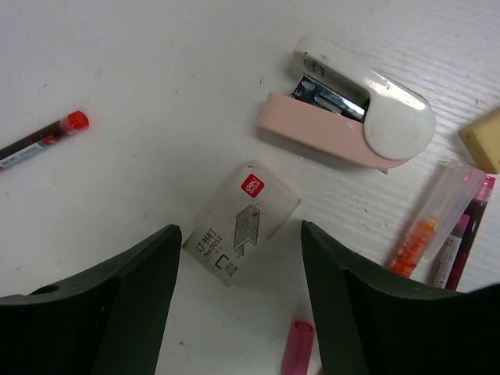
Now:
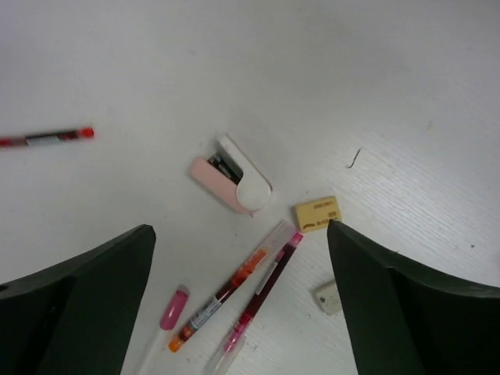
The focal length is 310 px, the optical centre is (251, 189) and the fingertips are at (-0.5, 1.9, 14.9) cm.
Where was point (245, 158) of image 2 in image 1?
[366, 66]
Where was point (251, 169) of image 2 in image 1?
[385, 83]
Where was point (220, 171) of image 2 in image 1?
[320, 107]
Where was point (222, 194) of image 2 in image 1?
[335, 146]
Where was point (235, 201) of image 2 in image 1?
[367, 151]
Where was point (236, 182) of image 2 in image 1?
[356, 116]
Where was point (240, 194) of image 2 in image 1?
[374, 135]
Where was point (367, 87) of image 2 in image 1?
out of view
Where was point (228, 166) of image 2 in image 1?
[333, 94]
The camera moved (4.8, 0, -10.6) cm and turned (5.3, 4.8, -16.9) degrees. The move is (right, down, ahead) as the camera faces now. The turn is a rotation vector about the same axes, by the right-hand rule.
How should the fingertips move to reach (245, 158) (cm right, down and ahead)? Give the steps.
Same point in image 1: (366, 66)
Lens distortion: small
Without the rotation = (366, 66) rotated by (-5.3, -4.8, 16.9) degrees = (360, 133)
Disparity in x = 360 - 245 = 115 px
Pixels from centre = 360 - 251 = 109 px
Depth = (focal length * move right - pixels from centre * move ahead) / disparity = (310 * 4.8 - 109 * (-10.6)) / 115 = (1488 - (-1155.4)) / 115 = 2643.4 / 115 = 23.0 cm
Right of the camera = (x - centre x) * depth / focal length = (245 - 251) * 23.0 / 310 = -0.4 cm
Down from the camera = (y - centre y) * depth / focal length = (158 - 189) * 23.0 / 310 = -2.3 cm
Offset = (right, down, depth) - fingertips = (-0.4, -2.3, 23.0) - (-0.5, 1.9, 14.9) = (0.1, -4.2, 8.1) cm
Between the fingers? no
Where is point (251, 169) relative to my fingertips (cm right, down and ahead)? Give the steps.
Same point in image 1: (385, 83)
Lens distortion: small
Without the rotation = (385, 83) rotated by (-5.3, -4.8, 16.9) degrees = (372, 154)
Disparity in x = 372 - 251 = 121 px
Pixels from centre = 372 - 251 = 121 px
Depth = (focal length * move right - pixels from centre * move ahead) / disparity = (310 * 4.8 - 121 * (-10.6)) / 121 = (1488 - (-1282.6)) / 121 = 2770.6 / 121 = 22.9 cm
Right of the camera = (x - centre x) * depth / focal length = (251 - 251) * 22.9 / 310 = 0.0 cm
Down from the camera = (y - centre y) * depth / focal length = (169 - 189) * 22.9 / 310 = -1.5 cm
Offset = (right, down, depth) - fingertips = (0.0, -1.5, 22.9) - (-0.5, 1.9, 14.9) = (0.5, -3.4, 8.0) cm
Between the fingers? no
